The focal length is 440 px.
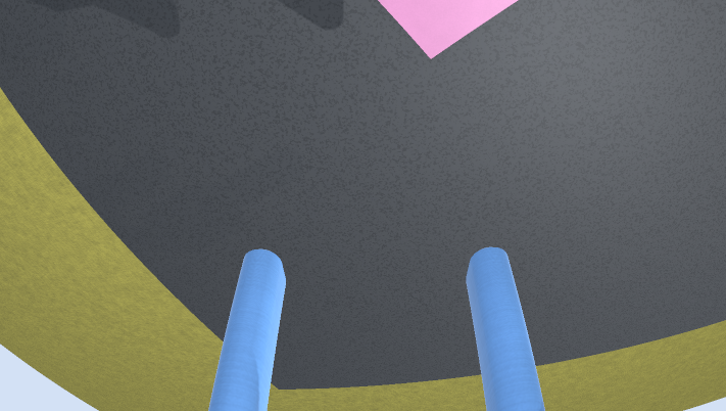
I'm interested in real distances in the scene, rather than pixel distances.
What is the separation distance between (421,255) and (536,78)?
0.16 meters

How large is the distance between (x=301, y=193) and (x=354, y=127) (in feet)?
0.22

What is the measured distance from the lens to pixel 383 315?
0.40 m

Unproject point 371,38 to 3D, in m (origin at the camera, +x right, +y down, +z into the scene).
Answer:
(0.004, -0.086, 0.216)

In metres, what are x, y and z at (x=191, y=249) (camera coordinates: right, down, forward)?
(-0.144, 0.038, 0.352)

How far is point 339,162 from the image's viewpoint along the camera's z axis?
0.905 feet

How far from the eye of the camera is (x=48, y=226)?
173.3cm

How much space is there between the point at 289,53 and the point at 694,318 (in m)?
0.50

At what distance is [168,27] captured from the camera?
8.43 inches

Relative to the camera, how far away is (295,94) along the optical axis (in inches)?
9.56

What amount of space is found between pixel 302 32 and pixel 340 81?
0.115 ft

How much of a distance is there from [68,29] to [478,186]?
0.920 feet

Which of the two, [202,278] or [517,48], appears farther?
[202,278]

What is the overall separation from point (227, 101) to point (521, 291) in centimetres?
28.3

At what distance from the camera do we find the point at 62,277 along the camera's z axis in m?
2.05

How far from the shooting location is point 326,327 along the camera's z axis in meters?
0.42

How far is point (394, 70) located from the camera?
0.23 m

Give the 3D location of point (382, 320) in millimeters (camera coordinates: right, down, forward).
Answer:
(18, 109, 408)

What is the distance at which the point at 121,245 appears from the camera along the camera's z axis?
1.77 meters
